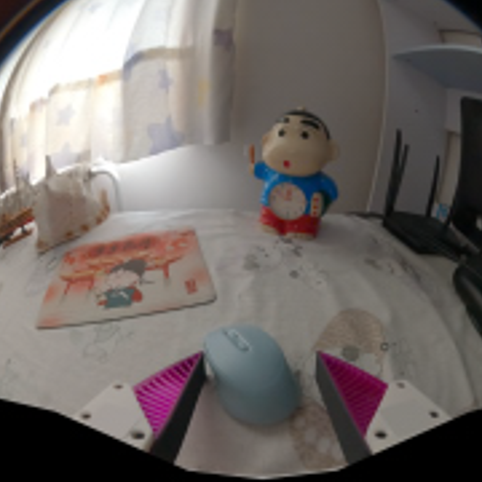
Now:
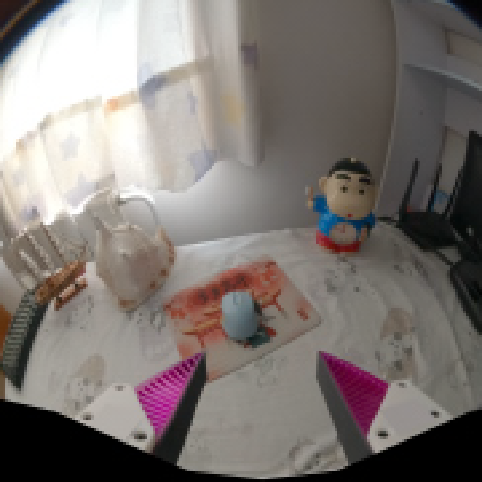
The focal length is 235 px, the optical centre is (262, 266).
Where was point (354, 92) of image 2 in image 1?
[338, 84]
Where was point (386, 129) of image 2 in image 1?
[377, 128]
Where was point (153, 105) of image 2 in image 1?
[128, 78]
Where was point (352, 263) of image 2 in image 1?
[297, 245]
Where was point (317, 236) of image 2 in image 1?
[261, 214]
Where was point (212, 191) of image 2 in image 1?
[177, 179]
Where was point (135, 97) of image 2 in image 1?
[120, 75]
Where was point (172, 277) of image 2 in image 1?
[91, 233]
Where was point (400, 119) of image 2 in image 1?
[391, 114]
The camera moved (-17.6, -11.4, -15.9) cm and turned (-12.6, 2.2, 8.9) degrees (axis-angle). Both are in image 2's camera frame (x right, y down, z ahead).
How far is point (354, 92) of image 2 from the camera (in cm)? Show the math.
Same point in image 1: (338, 84)
Lens distortion: too large to triangulate
Estimated depth ≈ 53.3 cm
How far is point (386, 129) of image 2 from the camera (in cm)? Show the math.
Same point in image 1: (377, 128)
Lens distortion: too large to triangulate
Estimated depth ≈ 62.2 cm
